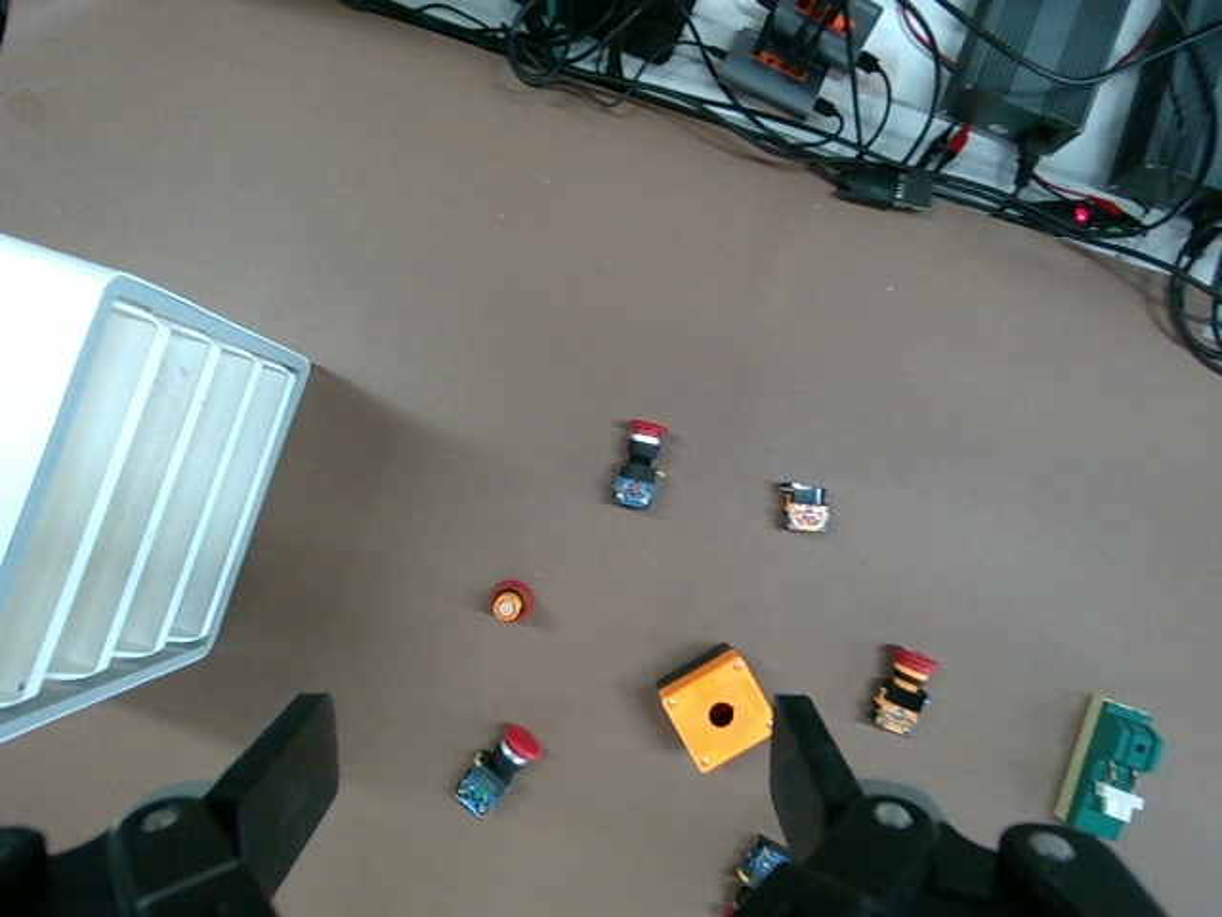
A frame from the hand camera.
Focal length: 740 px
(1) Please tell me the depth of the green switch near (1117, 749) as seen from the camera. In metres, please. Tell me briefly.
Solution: Close to 0.65 m.
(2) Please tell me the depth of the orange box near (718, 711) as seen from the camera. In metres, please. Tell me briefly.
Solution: Close to 0.63 m.
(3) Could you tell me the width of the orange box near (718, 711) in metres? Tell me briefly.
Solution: Something like 0.08 m.
